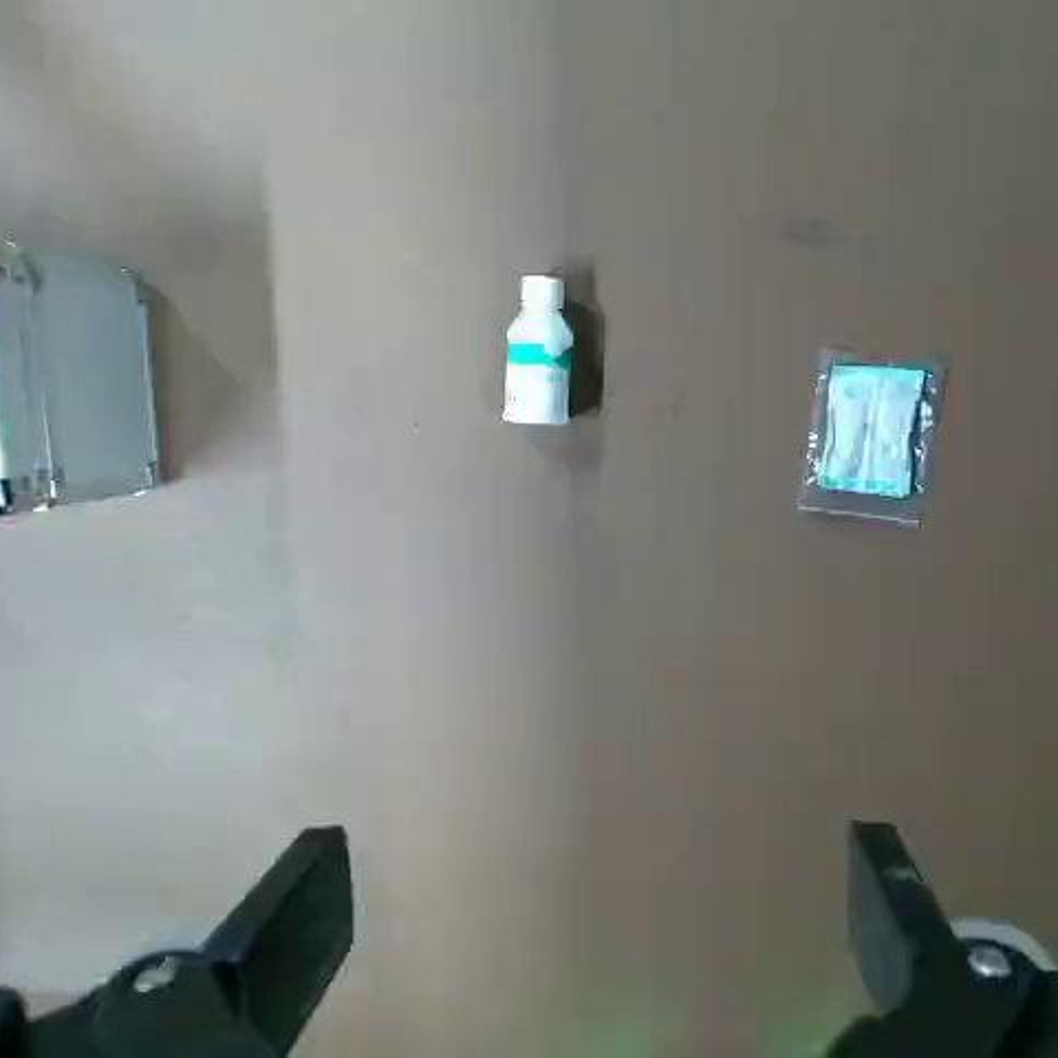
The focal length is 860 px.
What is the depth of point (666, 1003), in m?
0.695
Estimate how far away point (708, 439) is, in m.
0.621
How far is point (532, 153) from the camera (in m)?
0.595
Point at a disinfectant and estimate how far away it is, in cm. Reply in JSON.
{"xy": [541, 336], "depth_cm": 57.3}
